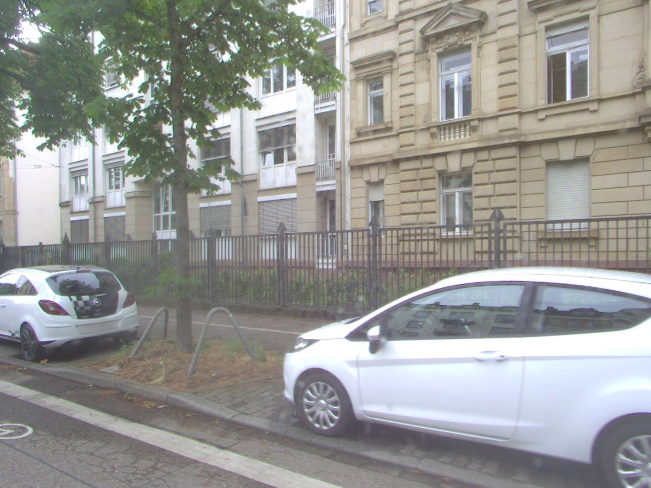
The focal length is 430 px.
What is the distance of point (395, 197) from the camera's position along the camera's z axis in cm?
1535

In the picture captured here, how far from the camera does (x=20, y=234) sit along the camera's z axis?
33.3 meters

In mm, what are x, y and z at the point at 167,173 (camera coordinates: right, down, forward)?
(-2249, -965, 6327)

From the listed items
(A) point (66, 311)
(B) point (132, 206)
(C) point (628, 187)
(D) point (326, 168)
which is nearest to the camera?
(A) point (66, 311)

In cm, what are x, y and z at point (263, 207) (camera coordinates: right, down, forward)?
(-266, -149, 1896)

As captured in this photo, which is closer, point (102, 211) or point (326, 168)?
point (326, 168)

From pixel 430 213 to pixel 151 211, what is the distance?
16.3 metres

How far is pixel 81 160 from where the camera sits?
2730 centimetres

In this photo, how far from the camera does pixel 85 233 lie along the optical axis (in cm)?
2722

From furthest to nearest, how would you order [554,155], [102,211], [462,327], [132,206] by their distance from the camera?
[102,211] → [132,206] → [554,155] → [462,327]

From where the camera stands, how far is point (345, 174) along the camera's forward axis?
16524 mm

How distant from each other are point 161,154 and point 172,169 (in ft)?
1.27

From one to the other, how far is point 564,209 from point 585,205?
54 cm

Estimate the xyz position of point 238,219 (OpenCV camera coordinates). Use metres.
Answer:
(-3.86, -1.07, 19.69)

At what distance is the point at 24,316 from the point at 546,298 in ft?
25.4

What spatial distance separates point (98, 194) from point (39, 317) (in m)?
21.4

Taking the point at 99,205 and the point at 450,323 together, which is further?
the point at 99,205

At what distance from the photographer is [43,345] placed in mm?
6981

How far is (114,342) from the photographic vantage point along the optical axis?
833 centimetres

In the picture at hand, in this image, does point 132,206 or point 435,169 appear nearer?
point 435,169

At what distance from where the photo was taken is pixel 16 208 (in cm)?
3315

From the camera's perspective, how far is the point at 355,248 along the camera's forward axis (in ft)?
52.8

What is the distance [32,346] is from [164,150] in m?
3.86
